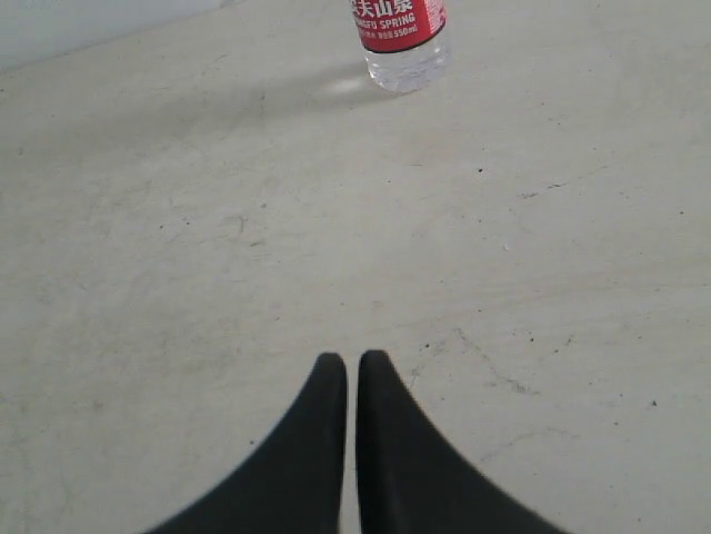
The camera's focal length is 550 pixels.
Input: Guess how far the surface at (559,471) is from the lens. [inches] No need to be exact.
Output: 9 inches
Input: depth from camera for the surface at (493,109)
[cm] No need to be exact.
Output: 38 centimeters
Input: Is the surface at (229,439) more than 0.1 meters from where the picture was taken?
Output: yes
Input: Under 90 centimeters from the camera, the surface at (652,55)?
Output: yes
